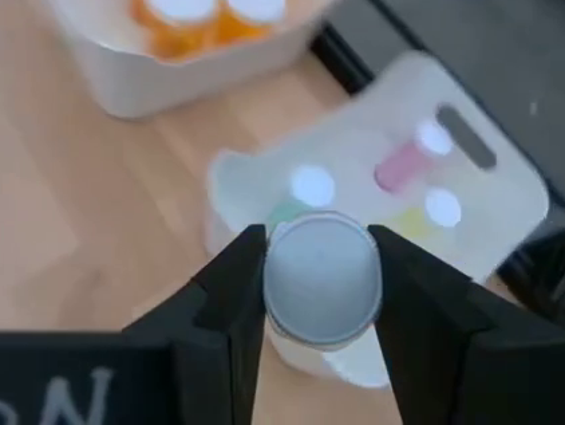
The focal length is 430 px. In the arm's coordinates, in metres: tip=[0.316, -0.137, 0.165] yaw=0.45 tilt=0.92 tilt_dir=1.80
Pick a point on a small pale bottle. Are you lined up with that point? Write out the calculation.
Small pale bottle: pixel (321, 279)
Spot straight below the gripper: (315, 258)
Offset right in the picture: about -0.003 m
Offset up in the picture: about -0.009 m
Picture right, in the arm's axes = (cos(yaw), sin(yaw)) = (cos(0.45), sin(0.45)) = (0.900, 0.435)
Picture up, in the arm's axes = (-sin(yaw), cos(yaw)) = (-0.435, 0.900)
Move = offset right * picture right + offset up * picture up = -0.003 * (0.900, 0.435) + (-0.009) * (-0.435, 0.900) = (0.001, -0.009) m
Goal = tip + move = (0.316, -0.137) + (0.001, -0.009) = (0.317, -0.146) m
Distance to move = sqrt(0.001^2 + (-0.009)^2) = 0.009 m
Lined up (within 0.02 m)? 0.009 < 0.02, so yes
